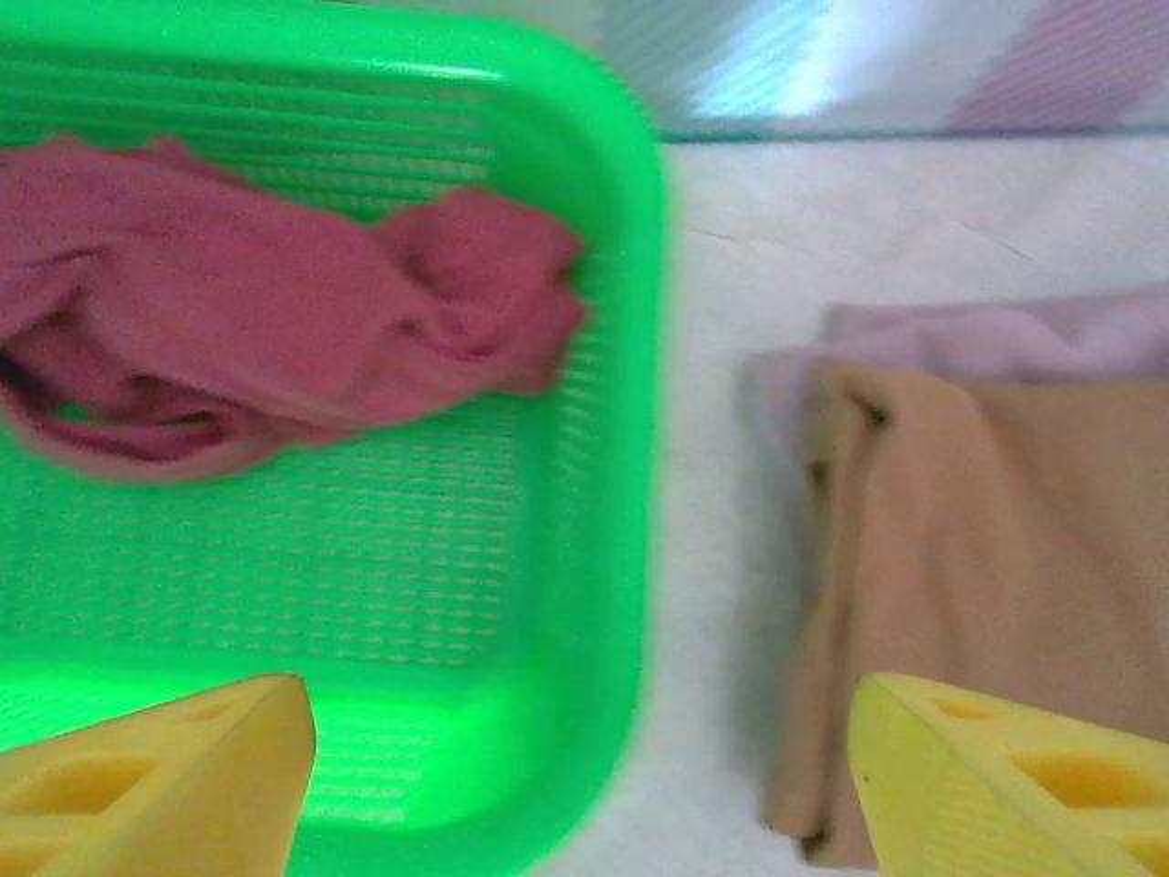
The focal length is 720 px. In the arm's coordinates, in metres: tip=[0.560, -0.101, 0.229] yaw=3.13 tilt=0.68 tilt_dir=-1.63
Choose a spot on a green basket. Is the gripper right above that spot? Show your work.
Green basket: pixel (631, 368)
Going straight down, the gripper lands at: (559, 649)
Offset right in the picture ≈ 0.021 m
Offset up in the picture ≈ 0.083 m
Picture right, in the arm's axes = (cos(yaw), sin(yaw)) = (cos(3.13), sin(3.13)) = (-1.000, 0.012)
Picture up, in the arm's axes = (-sin(yaw), cos(yaw)) = (-0.012, -1.000)
Move = offset right × picture right + offset up × picture up = 0.021 × (-1.000, 0.012) + 0.083 × (-0.012, -1.000) = (-0.022, -0.083) m
Goal = tip + move = (0.560, -0.101) + (-0.022, -0.083) = (0.538, -0.184) m
Distance to move = √((-0.022)² + (-0.083)²) = 0.086 m
Lined up (within 0.02 m)? 0.086 ≥ 0.02, so no
